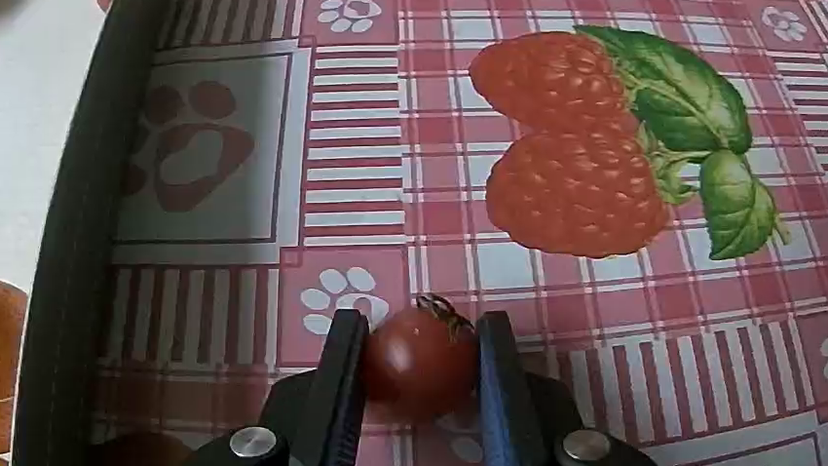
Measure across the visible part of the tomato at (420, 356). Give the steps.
Real span ≈ 2.5 cm
Edge pixels: (420, 295), (420, 424)
Span in pixels = 424 - 295 = 129 px
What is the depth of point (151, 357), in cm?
12.4
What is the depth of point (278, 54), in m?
0.174
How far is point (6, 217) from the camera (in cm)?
13.8
